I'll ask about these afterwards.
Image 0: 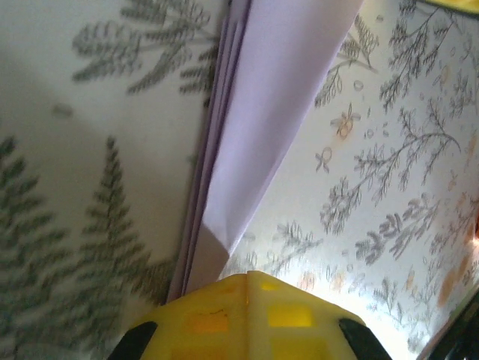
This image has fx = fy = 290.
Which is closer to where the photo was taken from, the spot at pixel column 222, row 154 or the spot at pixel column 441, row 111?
The spot at pixel column 222, row 154
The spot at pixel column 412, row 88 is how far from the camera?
5.6 in
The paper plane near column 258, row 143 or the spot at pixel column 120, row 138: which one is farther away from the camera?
The paper plane near column 258, row 143
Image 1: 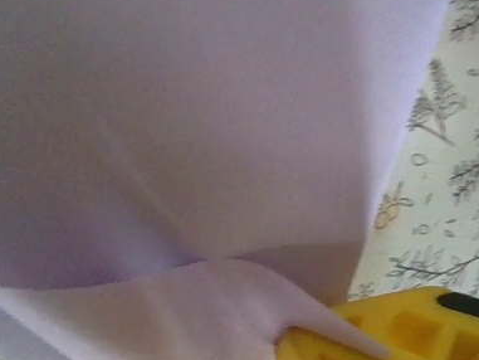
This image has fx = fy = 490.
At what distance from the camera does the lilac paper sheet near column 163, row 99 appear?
3.4 in
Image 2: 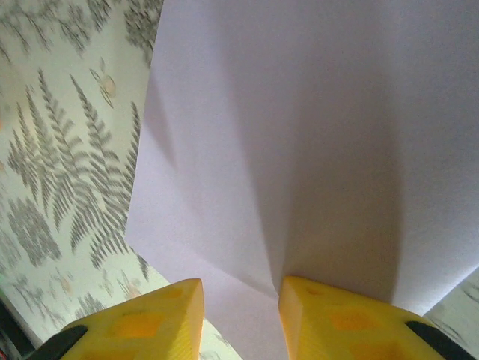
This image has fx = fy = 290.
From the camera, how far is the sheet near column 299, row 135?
3.0 in
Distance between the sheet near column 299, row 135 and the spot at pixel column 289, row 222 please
1.0 in
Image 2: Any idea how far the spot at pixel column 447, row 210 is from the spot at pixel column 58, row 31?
6.2 in
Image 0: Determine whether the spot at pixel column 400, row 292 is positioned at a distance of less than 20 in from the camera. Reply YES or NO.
YES
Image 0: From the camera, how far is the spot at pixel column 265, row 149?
3.5 in
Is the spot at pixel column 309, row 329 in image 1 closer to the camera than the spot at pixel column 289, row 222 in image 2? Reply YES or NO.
NO
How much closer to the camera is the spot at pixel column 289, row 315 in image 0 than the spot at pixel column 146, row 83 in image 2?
1.3 in
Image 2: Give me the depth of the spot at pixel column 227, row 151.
3.6 in
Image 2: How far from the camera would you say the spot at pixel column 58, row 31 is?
5.0 in
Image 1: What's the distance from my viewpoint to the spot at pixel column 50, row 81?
3.0 in
